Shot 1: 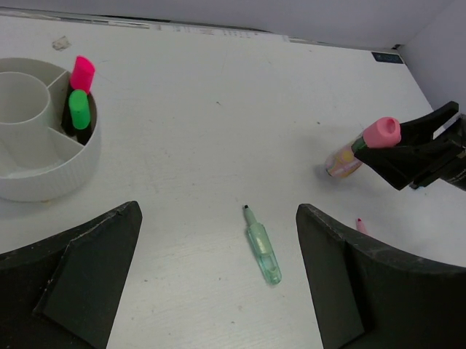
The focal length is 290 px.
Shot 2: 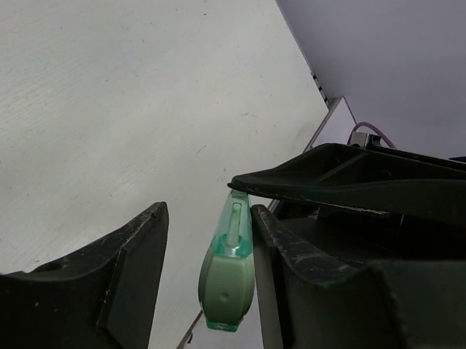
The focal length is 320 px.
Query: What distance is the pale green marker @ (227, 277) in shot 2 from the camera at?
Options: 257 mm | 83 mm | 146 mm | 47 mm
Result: 83 mm
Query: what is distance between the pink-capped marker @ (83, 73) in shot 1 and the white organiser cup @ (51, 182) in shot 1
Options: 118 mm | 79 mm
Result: 118 mm
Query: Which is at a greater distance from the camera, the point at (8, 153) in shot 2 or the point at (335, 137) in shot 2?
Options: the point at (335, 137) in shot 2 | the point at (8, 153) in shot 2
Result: the point at (335, 137) in shot 2
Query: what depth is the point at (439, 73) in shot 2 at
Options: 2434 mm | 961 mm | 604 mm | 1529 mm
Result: 604 mm
